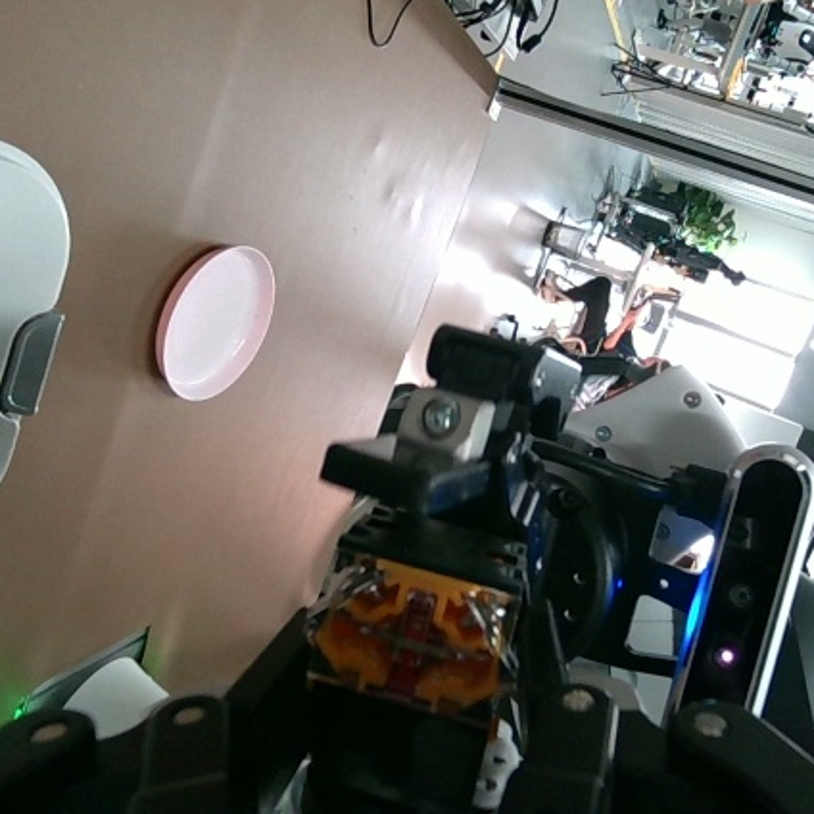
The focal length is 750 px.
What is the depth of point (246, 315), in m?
0.91
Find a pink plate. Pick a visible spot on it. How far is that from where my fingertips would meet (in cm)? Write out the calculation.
Where the fingertips would meet: pixel (420, 642), depth ≈ 16.4 cm
Pink plate: pixel (219, 306), depth ≈ 84.6 cm
Forward = object depth - fingertip depth = 84.6 - 16.4 = 68.2 cm
Right of the fingertips ≈ -27.1 cm
Down from the fingertips ≈ -12.5 cm
Straight-line distance = sqrt(forward^2 + right^2 + down^2) = sqrt(68.2^2 + (-27.1)^2 + (-12.5)^2) = 74.4 cm
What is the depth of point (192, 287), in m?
0.78
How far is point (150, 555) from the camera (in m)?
0.92
